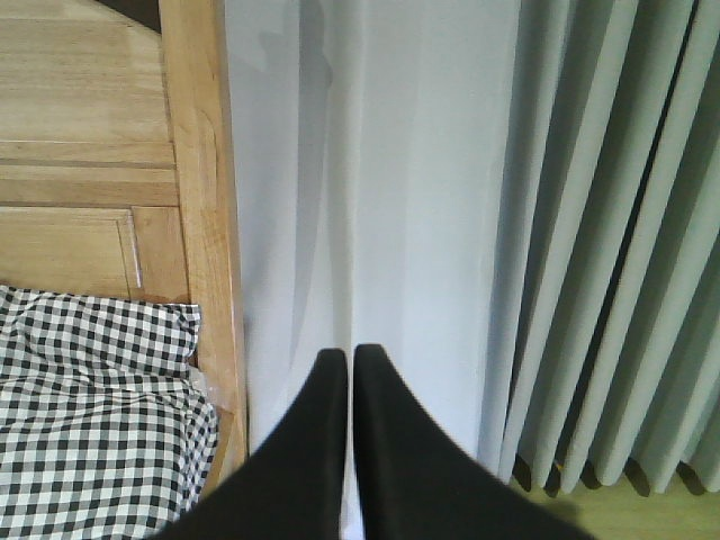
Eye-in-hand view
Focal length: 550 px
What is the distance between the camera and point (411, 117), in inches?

32 in.

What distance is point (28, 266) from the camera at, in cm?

78 cm.

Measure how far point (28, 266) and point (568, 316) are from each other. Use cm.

93 cm.

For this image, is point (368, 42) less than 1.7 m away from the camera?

Yes.

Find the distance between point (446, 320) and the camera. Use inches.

36 in.

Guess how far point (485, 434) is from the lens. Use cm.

116 cm.

